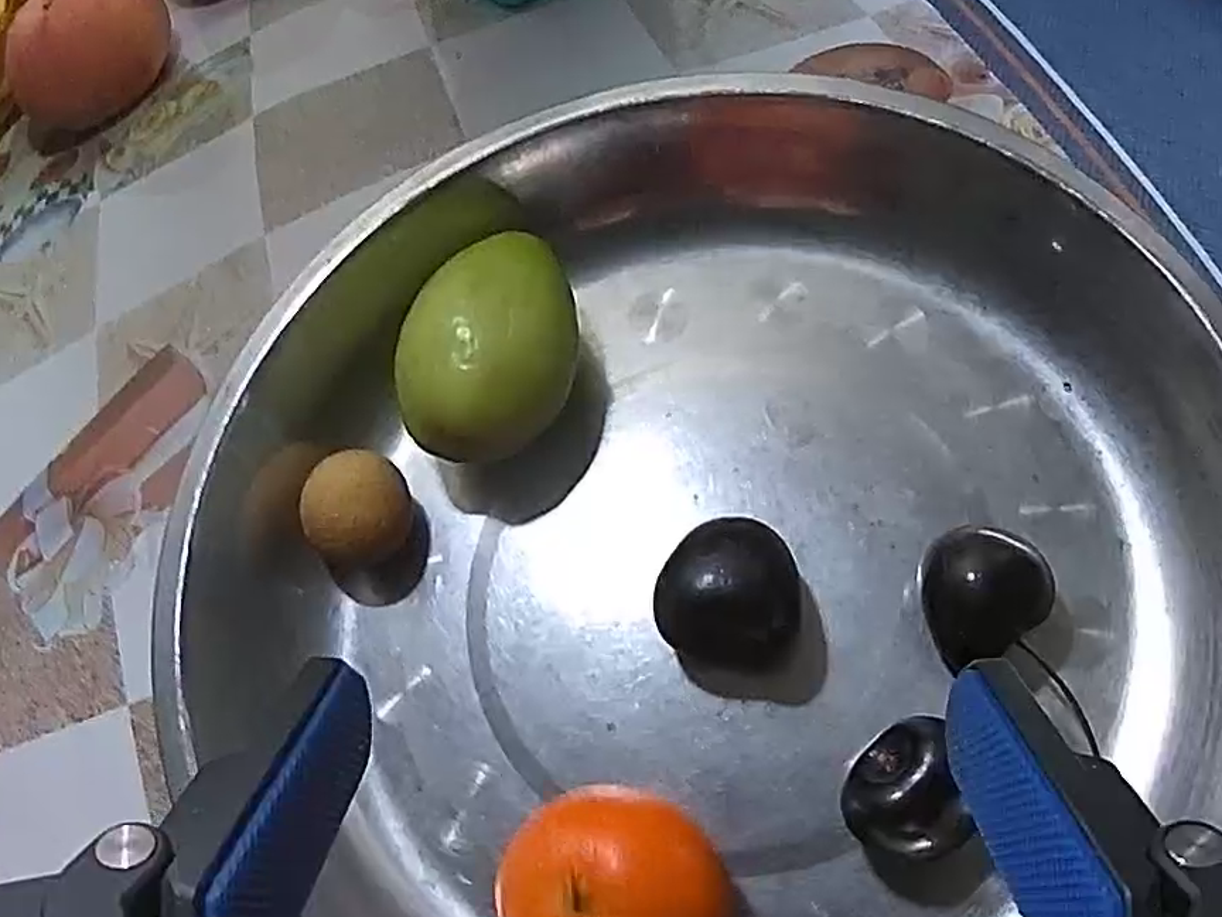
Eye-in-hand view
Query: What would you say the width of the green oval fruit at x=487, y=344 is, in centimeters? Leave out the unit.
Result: 4
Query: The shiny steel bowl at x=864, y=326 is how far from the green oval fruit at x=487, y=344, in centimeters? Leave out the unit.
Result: 9
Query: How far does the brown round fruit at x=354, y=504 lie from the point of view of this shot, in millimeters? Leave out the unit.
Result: 173
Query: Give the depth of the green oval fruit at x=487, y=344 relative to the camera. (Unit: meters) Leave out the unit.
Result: 0.17
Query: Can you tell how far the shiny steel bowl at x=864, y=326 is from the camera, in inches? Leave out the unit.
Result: 8
